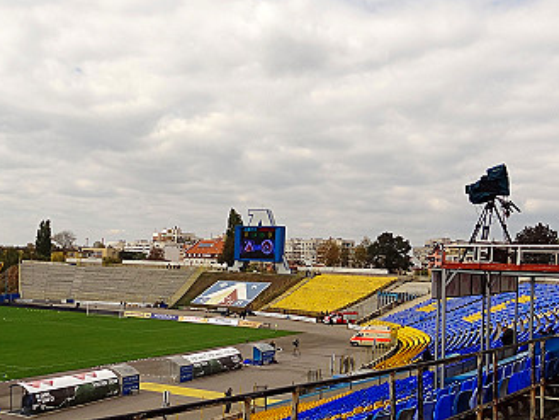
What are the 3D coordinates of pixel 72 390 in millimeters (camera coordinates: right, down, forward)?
(-9817, 8532, 31036)

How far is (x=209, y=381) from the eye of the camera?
3861 cm

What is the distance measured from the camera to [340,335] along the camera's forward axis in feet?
218

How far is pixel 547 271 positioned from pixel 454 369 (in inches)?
144

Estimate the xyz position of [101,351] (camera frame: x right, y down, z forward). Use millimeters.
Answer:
(-13313, 10527, 49226)

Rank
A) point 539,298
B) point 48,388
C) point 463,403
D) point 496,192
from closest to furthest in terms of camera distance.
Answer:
1. point 463,403
2. point 496,192
3. point 48,388
4. point 539,298

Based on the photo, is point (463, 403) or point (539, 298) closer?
point (463, 403)

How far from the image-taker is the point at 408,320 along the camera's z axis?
48.3m

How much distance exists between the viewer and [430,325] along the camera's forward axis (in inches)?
1501

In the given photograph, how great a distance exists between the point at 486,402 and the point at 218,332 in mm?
53444

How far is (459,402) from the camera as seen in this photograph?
13.8 metres

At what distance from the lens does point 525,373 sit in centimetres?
1717

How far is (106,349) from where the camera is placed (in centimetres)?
5027

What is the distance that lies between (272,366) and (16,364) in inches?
658

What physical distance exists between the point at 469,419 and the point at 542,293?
31.9 meters

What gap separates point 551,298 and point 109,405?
82.0 feet

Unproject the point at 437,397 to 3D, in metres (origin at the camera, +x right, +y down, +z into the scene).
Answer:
(3.06, 3.66, 13.30)

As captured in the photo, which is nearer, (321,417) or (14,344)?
(321,417)

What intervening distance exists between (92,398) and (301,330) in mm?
40488

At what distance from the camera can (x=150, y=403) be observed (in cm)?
3225

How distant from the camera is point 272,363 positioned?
46.5 metres

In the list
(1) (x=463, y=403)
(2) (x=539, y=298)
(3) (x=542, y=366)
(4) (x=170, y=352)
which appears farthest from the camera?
(4) (x=170, y=352)

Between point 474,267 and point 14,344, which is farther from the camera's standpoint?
point 14,344
